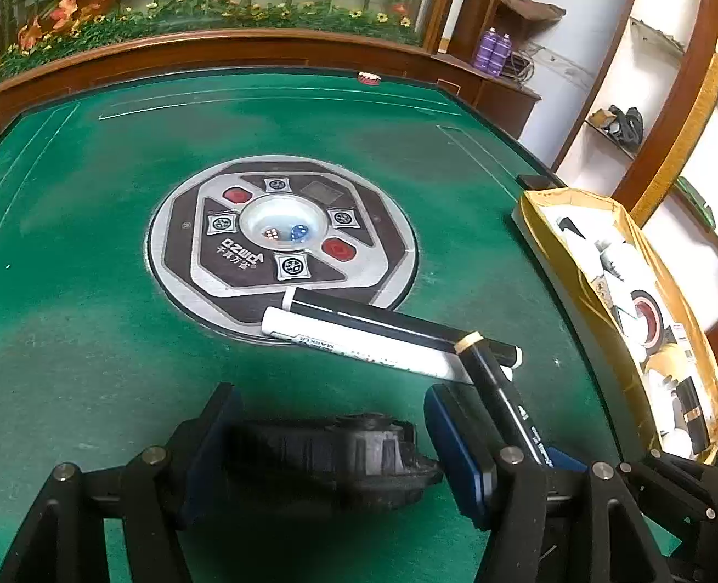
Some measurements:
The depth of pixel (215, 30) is 798 millimetres.
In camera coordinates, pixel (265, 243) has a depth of 213 millimetres.
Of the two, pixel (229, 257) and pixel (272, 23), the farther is pixel (272, 23).
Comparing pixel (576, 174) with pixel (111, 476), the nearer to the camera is pixel (111, 476).
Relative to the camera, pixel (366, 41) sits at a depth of 1001 millimetres.
